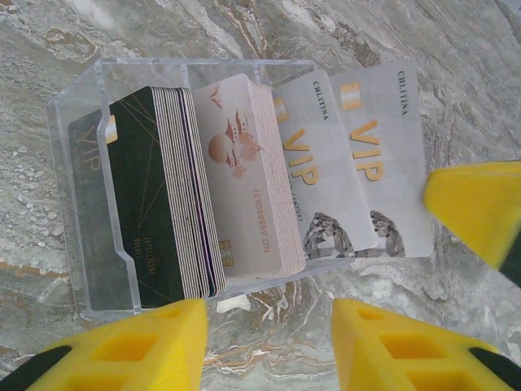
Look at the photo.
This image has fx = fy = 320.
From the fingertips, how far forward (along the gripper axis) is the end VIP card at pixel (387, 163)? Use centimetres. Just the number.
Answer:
6.9
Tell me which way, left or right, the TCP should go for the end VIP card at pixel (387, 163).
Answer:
right
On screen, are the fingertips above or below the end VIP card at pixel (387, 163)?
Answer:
below
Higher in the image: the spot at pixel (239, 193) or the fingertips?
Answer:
the spot at pixel (239, 193)
